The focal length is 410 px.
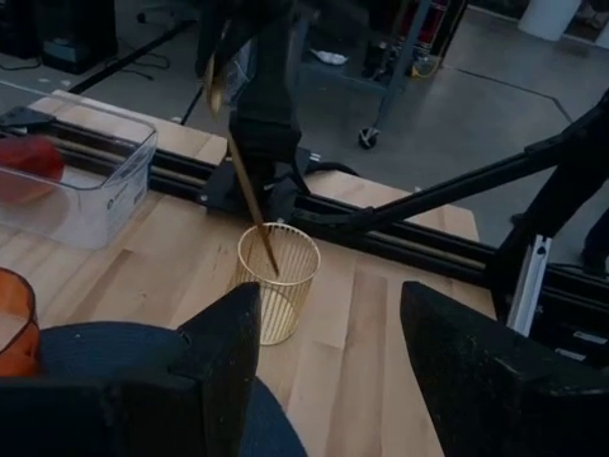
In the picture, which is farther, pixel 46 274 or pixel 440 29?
pixel 440 29

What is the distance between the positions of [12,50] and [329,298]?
300.5 cm

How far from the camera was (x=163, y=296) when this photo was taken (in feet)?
1.476

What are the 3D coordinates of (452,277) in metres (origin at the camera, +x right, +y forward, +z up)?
(0.209, 0.581, -0.069)

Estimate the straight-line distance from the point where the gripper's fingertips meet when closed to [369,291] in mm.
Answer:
427

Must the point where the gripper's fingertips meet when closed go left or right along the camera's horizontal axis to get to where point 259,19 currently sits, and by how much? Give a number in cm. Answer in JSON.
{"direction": "left", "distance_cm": 4.3}

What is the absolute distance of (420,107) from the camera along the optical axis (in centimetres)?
326.4

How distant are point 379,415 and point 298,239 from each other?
192 mm

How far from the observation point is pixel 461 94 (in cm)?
371.9

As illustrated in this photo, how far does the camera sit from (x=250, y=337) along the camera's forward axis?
0.089m

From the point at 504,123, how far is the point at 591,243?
1.457 m

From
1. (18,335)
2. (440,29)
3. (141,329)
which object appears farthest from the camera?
(440,29)

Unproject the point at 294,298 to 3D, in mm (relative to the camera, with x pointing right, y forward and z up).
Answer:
(-9, 391, -67)

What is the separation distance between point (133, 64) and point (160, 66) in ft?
0.579

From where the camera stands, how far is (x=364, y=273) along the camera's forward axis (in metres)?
0.548

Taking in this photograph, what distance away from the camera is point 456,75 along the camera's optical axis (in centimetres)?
411.2

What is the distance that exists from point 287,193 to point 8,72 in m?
2.674

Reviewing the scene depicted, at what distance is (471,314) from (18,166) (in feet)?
1.719

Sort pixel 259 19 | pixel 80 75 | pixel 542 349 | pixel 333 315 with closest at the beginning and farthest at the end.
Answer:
pixel 542 349 → pixel 259 19 → pixel 333 315 → pixel 80 75

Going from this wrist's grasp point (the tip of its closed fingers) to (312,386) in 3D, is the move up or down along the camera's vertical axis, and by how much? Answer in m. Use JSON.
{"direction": "down", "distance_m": 0.139}

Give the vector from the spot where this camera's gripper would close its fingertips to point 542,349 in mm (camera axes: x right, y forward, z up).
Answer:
(31, -40, -1)

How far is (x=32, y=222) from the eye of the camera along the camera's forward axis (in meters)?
0.460

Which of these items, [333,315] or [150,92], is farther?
[150,92]

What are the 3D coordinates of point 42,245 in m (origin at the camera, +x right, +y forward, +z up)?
(-0.299, 0.462, -0.020)

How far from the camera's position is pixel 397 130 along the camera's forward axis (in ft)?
9.387

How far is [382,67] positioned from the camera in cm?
279.7

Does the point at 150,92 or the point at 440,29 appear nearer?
the point at 150,92
